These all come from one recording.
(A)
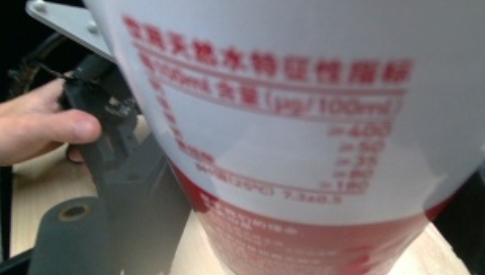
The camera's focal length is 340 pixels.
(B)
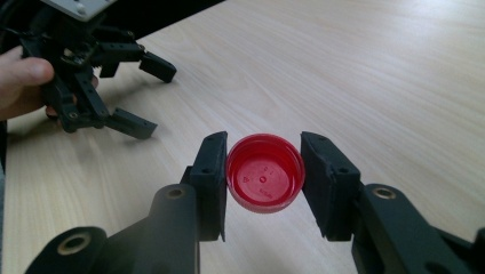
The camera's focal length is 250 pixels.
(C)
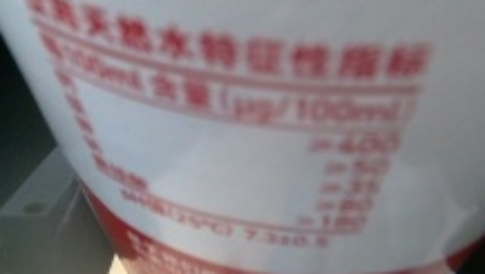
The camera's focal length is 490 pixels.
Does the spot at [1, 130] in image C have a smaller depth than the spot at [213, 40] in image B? nope
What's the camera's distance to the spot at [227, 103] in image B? 26.8 centimetres
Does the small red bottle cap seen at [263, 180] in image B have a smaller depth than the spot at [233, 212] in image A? nope
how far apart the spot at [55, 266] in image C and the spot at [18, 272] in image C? 0.5 centimetres
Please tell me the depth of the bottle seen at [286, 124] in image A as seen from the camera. 4.3 centimetres
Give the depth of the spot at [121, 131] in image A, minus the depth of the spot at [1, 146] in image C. -92.2 centimetres
